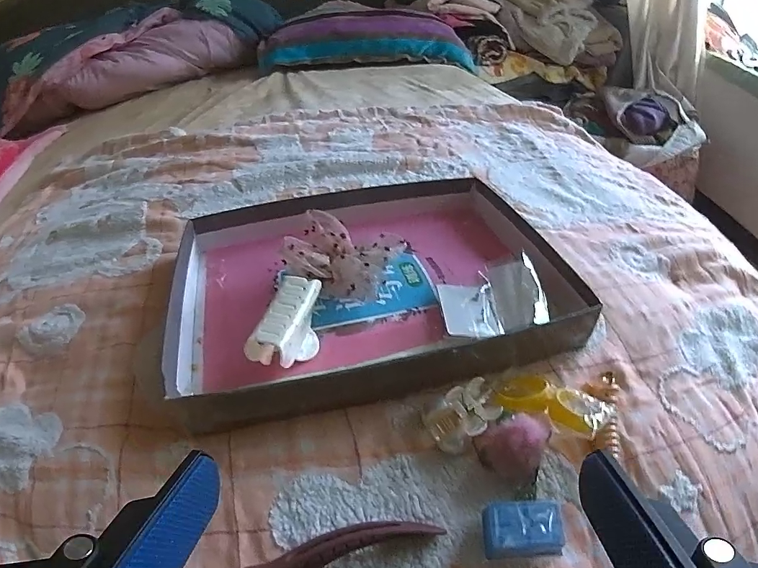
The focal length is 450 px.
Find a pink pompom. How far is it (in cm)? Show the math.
Location: (511, 446)
Edge pixels: (498, 474), (521, 413)
Size in the image = sqrt((521 - 498)^2 + (474 - 413)^2) = 65 px
Actual size: about 3.8 cm
Distance = focal length * actual size / size in the image = 450 * 3.8 / 65 = 26.3 cm
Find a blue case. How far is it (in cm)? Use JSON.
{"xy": [519, 528], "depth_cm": 21.2}
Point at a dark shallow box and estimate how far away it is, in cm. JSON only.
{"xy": [447, 361], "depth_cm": 27.9}
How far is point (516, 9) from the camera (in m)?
1.397
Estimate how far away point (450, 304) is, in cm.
33.6
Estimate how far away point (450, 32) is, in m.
1.125
